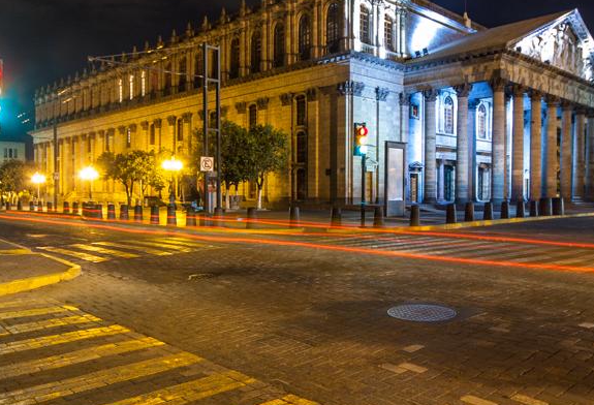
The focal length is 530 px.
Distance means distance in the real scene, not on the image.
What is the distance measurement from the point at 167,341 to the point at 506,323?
4.19m

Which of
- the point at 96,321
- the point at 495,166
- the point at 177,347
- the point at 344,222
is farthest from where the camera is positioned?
the point at 495,166

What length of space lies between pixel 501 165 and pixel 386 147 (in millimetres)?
17307

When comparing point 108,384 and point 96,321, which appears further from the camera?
point 96,321

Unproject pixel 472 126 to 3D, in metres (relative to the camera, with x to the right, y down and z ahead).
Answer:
(16.34, -7.07, 47.02)

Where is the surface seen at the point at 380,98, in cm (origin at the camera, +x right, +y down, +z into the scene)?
(706, -877, 4331)

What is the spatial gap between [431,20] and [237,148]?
24209mm

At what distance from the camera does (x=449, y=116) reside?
49.0 m

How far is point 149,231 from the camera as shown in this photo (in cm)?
2303

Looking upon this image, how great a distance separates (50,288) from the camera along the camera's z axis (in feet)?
32.8

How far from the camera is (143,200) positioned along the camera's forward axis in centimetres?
5448

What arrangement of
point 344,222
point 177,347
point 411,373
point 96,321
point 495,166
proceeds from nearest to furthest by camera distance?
point 411,373 < point 177,347 < point 96,321 < point 344,222 < point 495,166

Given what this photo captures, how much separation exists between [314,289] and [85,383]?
185 inches

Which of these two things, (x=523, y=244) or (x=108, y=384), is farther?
(x=523, y=244)

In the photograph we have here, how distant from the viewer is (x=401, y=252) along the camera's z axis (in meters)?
14.4

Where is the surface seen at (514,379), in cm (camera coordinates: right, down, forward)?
(201, 163, 473)

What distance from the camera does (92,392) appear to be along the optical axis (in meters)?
4.87

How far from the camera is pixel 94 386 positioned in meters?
5.00

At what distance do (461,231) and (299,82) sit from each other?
27335 millimetres

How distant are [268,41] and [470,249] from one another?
3895 centimetres

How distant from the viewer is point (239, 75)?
53.0m

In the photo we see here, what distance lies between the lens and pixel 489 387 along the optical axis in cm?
456

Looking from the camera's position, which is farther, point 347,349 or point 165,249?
point 165,249
